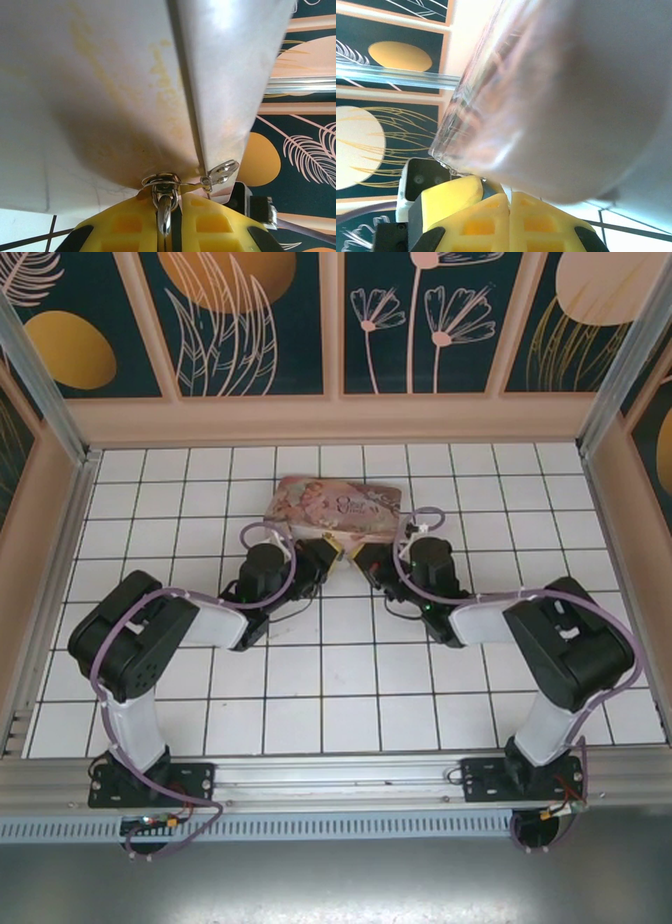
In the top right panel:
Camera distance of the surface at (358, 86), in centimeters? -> about 68.0 cm
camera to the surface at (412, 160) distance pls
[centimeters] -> about 19.0 cm
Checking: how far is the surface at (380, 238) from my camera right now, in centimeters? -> about 13.9 cm
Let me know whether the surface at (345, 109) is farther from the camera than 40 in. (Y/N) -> N
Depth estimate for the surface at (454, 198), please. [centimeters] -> about 11.0 cm
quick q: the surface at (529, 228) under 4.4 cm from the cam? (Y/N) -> N
